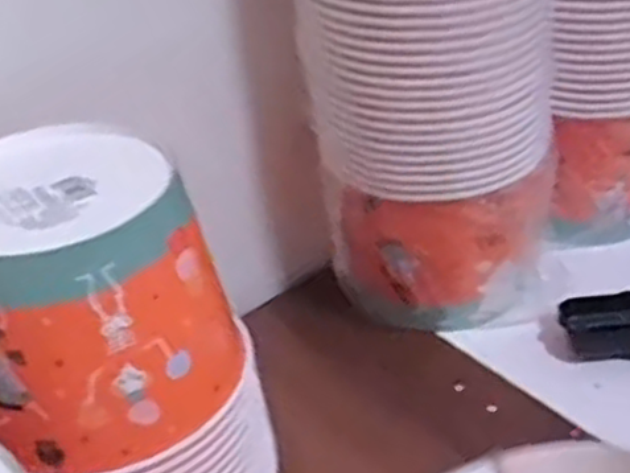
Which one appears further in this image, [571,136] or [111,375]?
[571,136]

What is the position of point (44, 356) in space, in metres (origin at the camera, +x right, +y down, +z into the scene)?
(-0.130, 0.059, 0.475)

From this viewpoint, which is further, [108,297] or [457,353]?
[457,353]

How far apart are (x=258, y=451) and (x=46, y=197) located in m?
0.208

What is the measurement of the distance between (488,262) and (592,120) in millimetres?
135

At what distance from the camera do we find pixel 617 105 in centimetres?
68.6

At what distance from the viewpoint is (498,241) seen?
0.655 meters

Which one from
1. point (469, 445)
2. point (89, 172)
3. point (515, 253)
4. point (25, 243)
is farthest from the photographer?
point (515, 253)

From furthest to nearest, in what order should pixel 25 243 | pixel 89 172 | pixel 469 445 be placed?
pixel 469 445, pixel 89 172, pixel 25 243

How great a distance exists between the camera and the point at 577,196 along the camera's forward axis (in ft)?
2.427

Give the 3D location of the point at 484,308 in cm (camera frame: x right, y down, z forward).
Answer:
(12.8, 5.4, 70.2)

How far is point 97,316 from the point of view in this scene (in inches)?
18.50

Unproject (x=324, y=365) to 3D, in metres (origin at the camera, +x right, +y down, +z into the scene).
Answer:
(0.007, 0.094, 0.688)

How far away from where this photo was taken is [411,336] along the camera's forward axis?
27.94 inches

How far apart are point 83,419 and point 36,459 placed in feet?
0.132

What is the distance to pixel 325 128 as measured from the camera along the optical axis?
64.9 cm

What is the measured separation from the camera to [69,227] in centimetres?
46.7

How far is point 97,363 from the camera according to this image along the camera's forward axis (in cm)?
48.1

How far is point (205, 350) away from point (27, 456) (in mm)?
105

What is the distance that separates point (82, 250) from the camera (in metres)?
0.457

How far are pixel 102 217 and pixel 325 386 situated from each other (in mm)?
257

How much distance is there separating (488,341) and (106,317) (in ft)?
1.064

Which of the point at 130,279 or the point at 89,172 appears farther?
the point at 89,172
